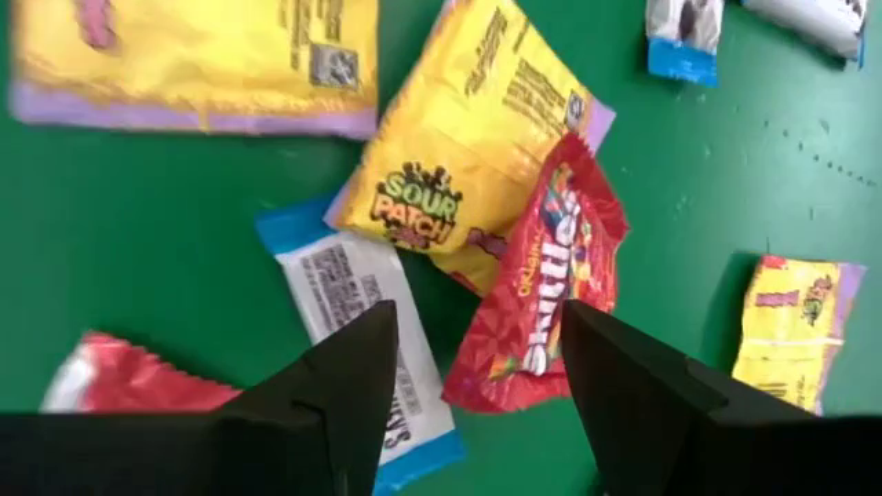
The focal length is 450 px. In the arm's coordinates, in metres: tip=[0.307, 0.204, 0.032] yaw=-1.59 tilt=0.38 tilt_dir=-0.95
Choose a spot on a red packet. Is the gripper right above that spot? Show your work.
Red packet: pixel (549, 281)
Going straight down, the gripper lands at: (437, 290)
Gap right in the image ≈ 0.026 m
Gap up in the image ≈ 0.005 m
Image right, in the arm's axes = (cos(yaw), sin(yaw)) = (cos(-1.59), sin(-1.59)) = (-0.019, -1.000)
Image up, in the arm's axes = (-sin(yaw), cos(yaw)) = (1.000, -0.019)
Move = gap right × image right + gap up × image up = 0.026 × (-0.019, -1.000) + 0.005 × (1.000, -0.019) = (0.005, -0.026) m
New position = tip + move = (0.307, 0.204) + (0.005, -0.026) = (0.312, 0.178) m
Distance to move = √(0.005² + (-0.026)²) = 0.026 m
Lined up (within 0.02 m)? 0.026 ≥ 0.02, so no
